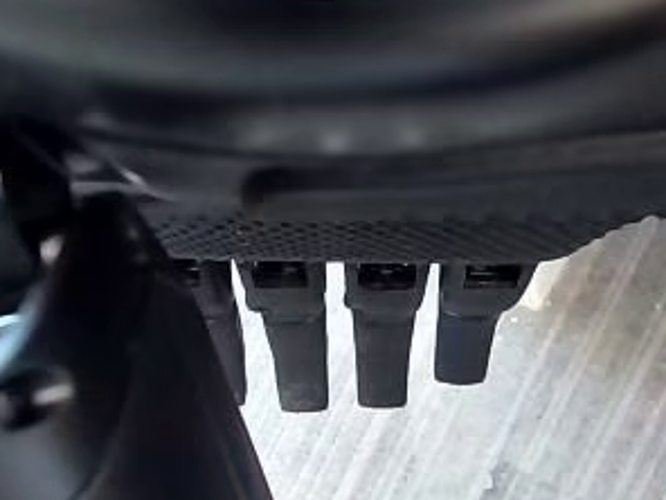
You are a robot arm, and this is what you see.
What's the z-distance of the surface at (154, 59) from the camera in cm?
5.3
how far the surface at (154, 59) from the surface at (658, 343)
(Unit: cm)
62.0
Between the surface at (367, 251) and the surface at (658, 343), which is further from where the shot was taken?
surface at (658, 343)
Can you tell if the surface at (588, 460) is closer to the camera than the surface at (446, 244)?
no
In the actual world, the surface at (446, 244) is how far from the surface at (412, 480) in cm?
59.3
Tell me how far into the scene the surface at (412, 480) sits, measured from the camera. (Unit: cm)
63.6
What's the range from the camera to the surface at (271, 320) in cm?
15.2
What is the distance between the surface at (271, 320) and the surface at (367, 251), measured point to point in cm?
6.6
